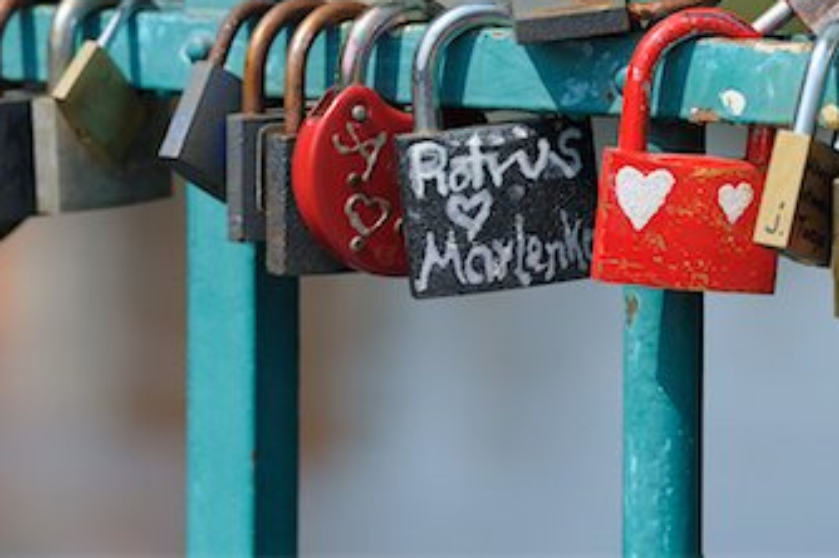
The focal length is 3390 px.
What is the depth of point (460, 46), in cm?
94.0
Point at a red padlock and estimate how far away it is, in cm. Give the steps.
Position in the image: (679, 189)
Opposite edges: (671, 16), (687, 290)
Size in pixels = √((687 - 671)² + (290 - 16)²) = 274 px
True size ≈ 7.2 cm
Distance = focal length × true size / size in pixels = 3390 × 7.2 / 274 = 89.1 cm
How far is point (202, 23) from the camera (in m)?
1.005
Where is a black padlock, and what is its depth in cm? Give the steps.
Position in the image: (491, 187)
Opposite edges: (440, 16), (521, 285)
Size in pixels = √((521 - 440)² + (285 - 16)²) = 281 px
True size ≈ 7.7 cm
Distance = focal length × true size / size in pixels = 3390 × 7.7 / 281 = 92.9 cm
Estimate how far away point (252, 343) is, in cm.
101.3
